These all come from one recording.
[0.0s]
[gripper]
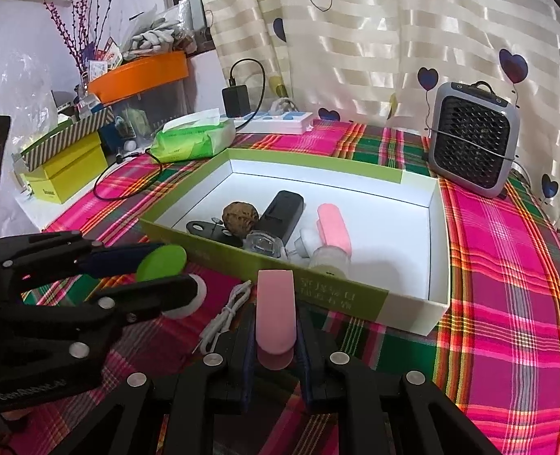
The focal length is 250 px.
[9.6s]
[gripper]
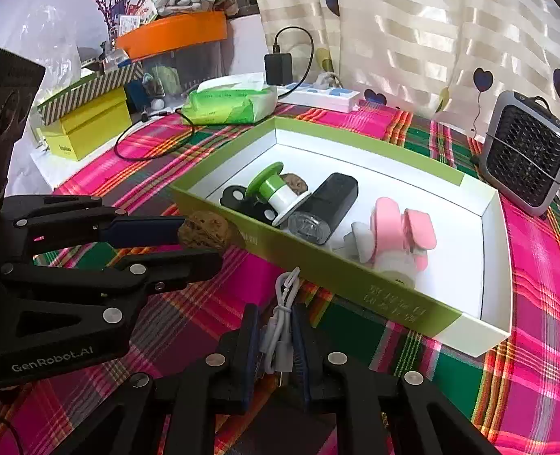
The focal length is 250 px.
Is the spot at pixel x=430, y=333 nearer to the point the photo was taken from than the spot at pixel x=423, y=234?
yes
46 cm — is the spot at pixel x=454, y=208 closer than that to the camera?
yes
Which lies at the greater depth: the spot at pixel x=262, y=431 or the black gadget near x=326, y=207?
black gadget near x=326, y=207
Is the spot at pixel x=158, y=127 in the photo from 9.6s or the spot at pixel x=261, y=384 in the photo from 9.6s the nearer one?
spot at pixel x=261, y=384 in the photo from 9.6s
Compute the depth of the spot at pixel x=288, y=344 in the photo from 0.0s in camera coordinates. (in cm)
9.4
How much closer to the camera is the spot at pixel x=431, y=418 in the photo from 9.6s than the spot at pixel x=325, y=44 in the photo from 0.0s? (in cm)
32.4
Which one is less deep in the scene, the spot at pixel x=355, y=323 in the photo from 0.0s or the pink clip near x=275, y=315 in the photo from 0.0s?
pink clip near x=275, y=315 in the photo from 0.0s
